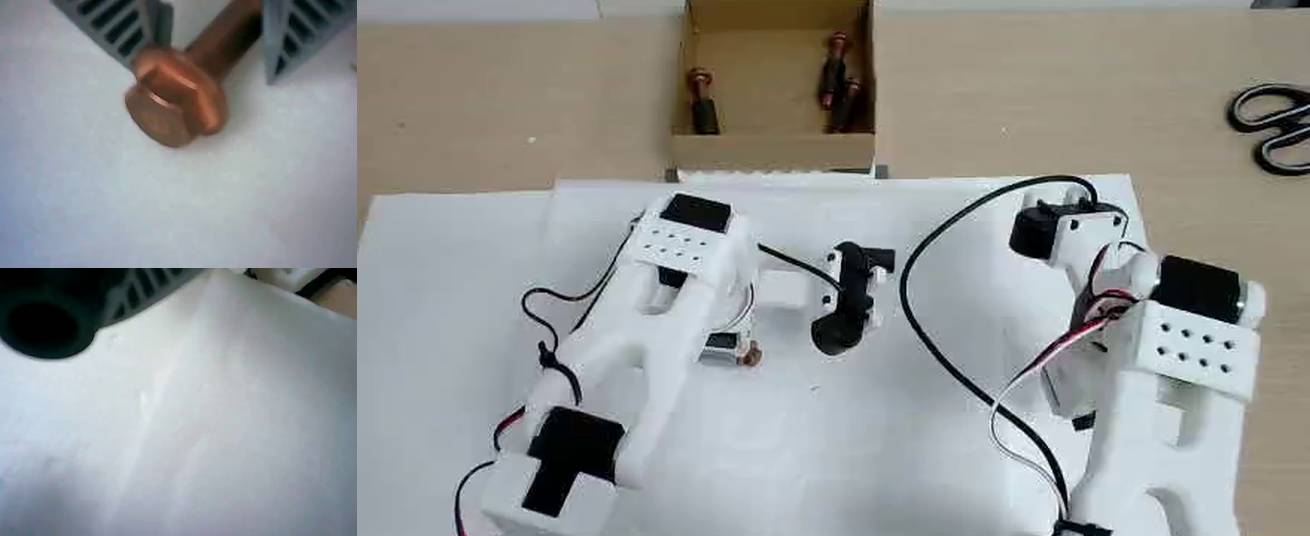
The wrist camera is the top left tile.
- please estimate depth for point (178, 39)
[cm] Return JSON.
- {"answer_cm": 12.7}
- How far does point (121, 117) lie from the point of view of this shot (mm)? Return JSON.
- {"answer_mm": 143}
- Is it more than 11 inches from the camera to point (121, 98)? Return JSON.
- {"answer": false}
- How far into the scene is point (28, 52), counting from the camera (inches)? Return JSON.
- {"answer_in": 4.9}
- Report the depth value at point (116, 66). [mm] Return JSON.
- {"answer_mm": 131}
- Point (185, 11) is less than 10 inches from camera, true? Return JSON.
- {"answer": true}
